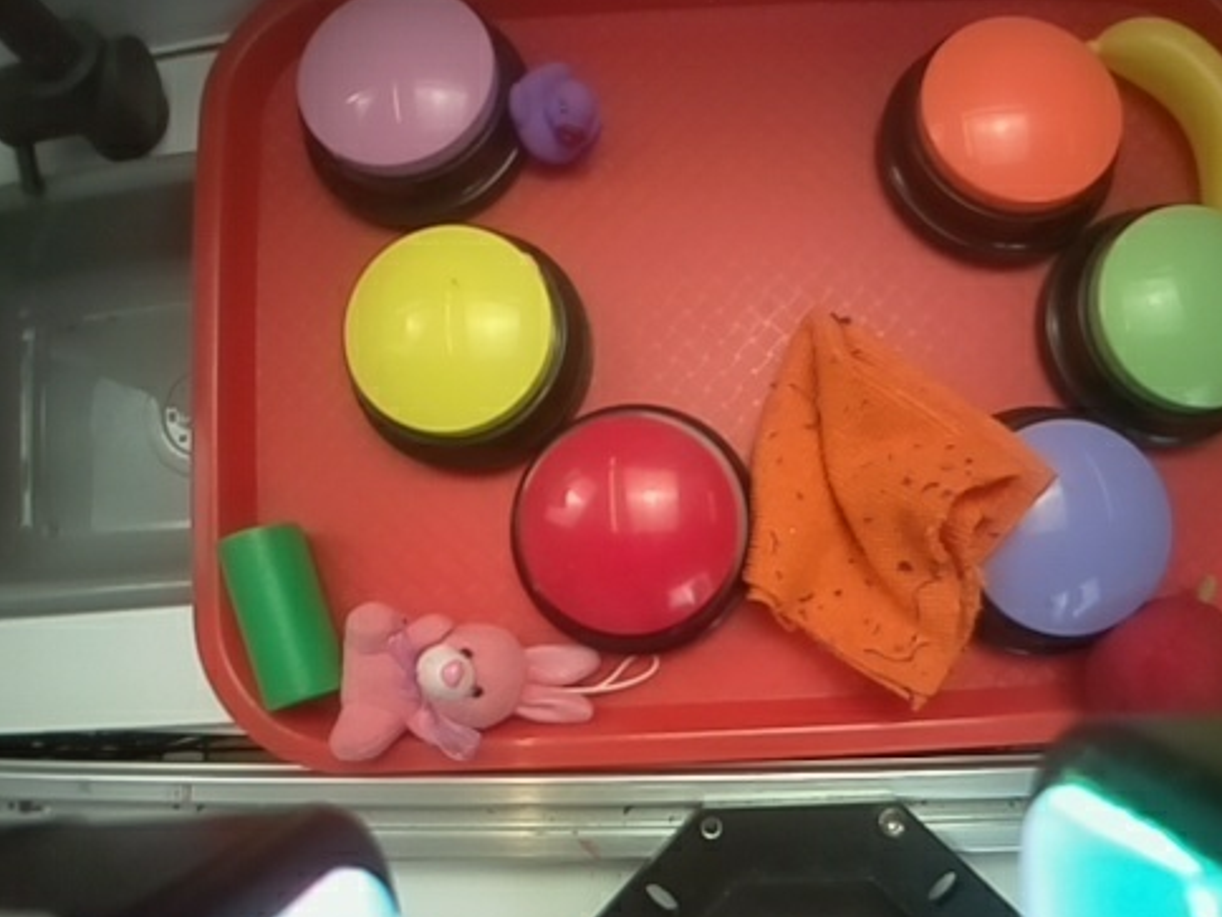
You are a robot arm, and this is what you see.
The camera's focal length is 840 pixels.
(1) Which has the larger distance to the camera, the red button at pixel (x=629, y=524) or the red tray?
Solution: The red tray.
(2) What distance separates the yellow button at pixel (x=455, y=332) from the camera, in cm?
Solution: 27.0 cm.
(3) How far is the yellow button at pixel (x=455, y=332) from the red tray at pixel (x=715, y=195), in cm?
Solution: 11.1 cm.
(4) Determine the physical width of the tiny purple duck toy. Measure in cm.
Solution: 2.9 cm.
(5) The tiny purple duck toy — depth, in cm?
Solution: 28.1 cm.
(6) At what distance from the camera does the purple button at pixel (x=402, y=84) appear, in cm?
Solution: 27.5 cm.
